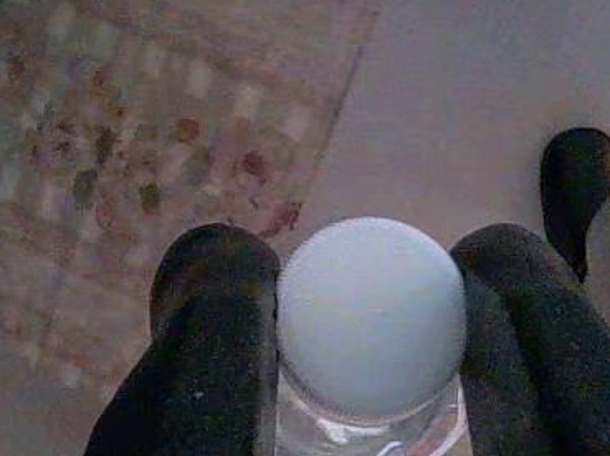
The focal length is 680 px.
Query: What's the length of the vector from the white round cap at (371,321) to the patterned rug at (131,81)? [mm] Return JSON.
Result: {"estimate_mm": 642}
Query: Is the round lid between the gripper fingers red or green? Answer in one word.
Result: White
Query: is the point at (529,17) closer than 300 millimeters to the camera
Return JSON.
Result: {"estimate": false}
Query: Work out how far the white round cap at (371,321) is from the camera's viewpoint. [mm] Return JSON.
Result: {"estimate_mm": 87}
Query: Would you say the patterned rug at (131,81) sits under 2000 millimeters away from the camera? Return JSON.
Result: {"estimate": true}
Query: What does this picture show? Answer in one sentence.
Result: It shows a top-down view of a clear, lidded container between two dark gripper fingers, above a floor with a patterned rug.
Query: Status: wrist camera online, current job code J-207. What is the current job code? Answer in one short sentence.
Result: The current job code is J-207.
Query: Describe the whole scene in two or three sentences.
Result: Two dark gripper fingers are on either side of a clear container with a round white lid, seen from above. Beneath it is a plain greyish floor, with a faded patterned rug on the left. A dark, rounded object is partly visible at the right edge.
